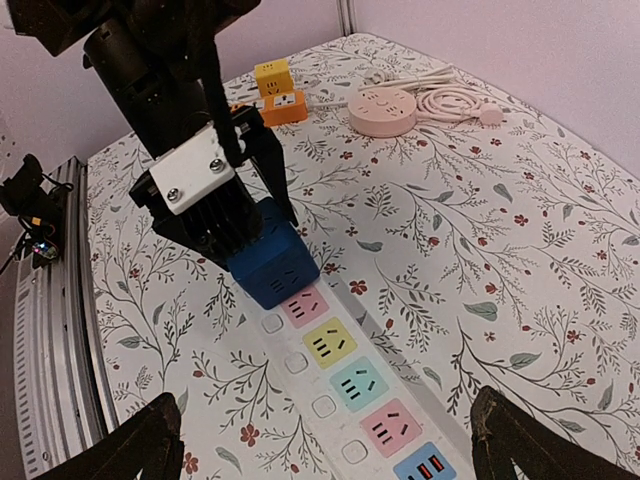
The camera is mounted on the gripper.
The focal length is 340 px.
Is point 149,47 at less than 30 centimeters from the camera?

Yes

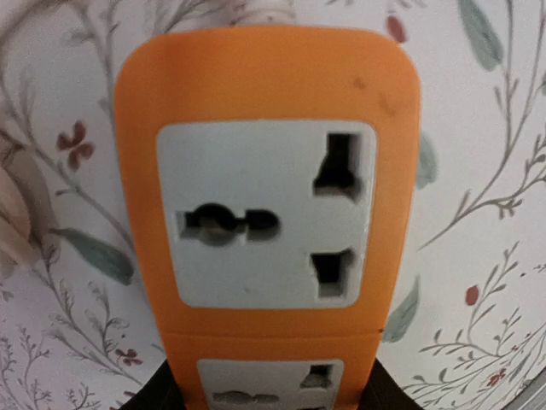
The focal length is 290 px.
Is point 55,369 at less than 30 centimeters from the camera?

Yes

